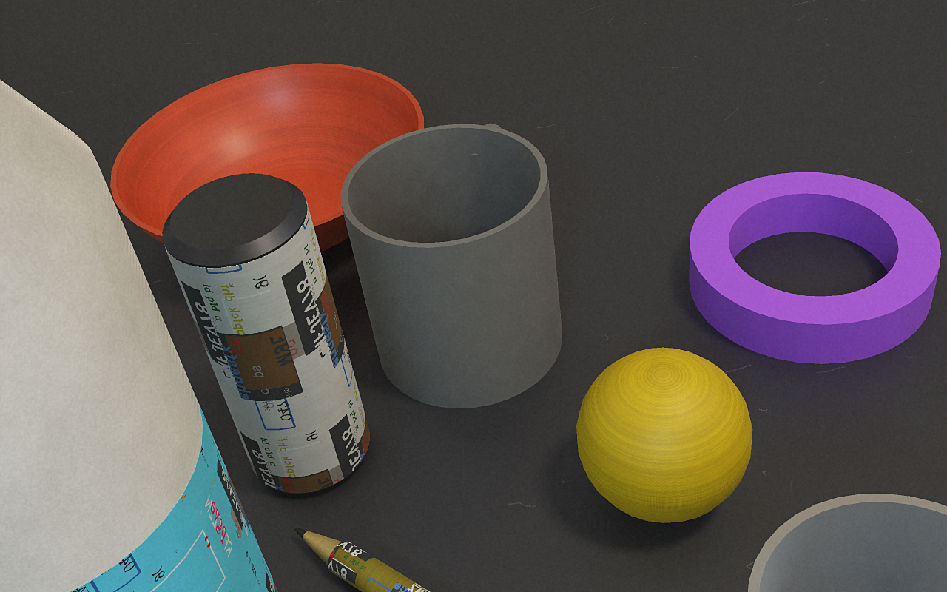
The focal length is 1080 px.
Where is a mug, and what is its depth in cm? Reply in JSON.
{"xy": [461, 291], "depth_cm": 44.1}
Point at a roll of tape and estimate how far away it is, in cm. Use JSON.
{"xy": [814, 317], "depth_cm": 46.9}
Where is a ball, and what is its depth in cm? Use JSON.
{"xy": [664, 435], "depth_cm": 38.6}
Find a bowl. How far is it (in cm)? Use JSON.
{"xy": [265, 136], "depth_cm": 64.9}
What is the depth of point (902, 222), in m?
0.509
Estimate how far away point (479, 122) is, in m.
0.663
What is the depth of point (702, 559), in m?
0.413
